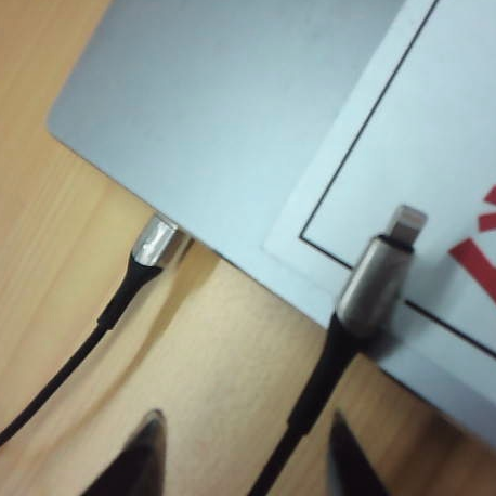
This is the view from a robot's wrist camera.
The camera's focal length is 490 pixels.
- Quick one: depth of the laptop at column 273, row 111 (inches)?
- 5.3 in
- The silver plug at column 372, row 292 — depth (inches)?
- 3.6 in
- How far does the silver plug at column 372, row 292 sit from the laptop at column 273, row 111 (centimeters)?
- 6.4 cm
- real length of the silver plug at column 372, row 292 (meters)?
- 0.027 m
